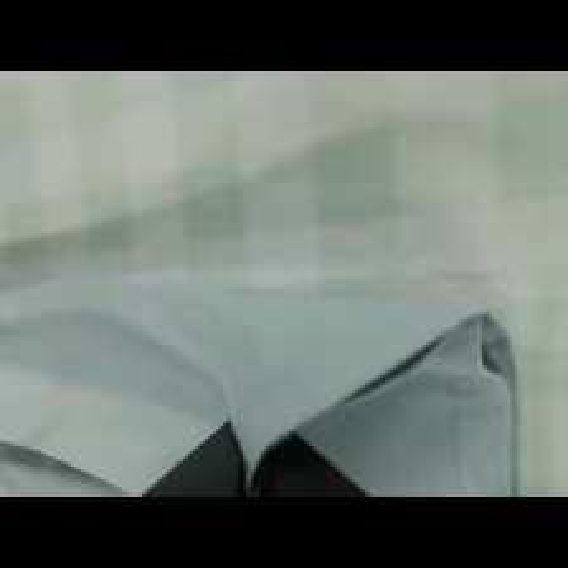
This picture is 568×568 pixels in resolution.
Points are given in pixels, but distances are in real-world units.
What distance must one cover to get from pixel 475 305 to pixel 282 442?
117mm

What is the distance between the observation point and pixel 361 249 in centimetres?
26.1

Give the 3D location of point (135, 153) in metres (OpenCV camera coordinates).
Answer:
(-0.062, -0.090, 0.323)

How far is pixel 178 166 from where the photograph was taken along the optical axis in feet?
1.012

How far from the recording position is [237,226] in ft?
0.966

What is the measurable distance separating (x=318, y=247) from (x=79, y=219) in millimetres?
159

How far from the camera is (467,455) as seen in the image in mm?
246

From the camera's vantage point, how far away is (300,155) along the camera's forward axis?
0.883ft

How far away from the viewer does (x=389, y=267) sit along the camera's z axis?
0.837ft

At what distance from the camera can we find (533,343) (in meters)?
0.228

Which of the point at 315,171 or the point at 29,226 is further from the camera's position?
the point at 29,226

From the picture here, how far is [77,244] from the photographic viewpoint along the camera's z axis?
1.167ft

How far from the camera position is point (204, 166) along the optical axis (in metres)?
0.300

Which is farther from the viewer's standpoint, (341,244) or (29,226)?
(29,226)

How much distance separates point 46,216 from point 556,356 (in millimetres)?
294

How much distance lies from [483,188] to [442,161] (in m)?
0.020

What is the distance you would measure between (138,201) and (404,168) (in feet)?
0.500

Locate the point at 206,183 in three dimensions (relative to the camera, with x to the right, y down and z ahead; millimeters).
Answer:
(-21, -68, 301)

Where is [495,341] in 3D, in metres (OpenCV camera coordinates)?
(0.101, 0.010, 0.235)

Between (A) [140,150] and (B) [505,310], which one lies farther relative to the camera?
(A) [140,150]

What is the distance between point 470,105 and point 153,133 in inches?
6.46
